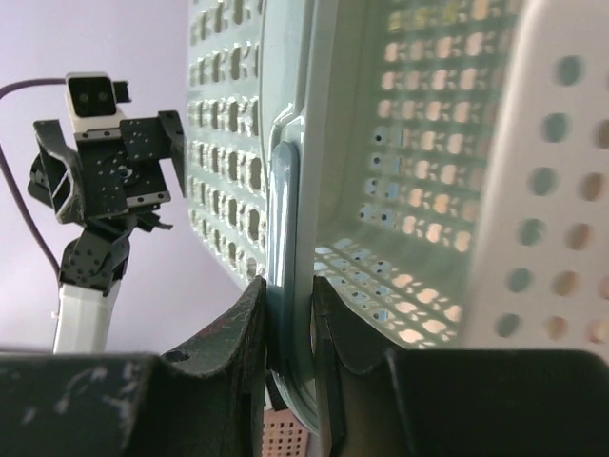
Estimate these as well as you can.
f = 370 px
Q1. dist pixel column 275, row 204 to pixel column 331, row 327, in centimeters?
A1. 4.1 cm

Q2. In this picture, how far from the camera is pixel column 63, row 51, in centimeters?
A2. 64.6 cm

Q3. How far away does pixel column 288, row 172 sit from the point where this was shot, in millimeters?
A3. 108 mm

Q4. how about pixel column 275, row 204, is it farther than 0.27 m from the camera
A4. no

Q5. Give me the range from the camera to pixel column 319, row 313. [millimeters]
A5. 103 mm

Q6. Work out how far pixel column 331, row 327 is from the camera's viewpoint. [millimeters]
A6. 92 mm

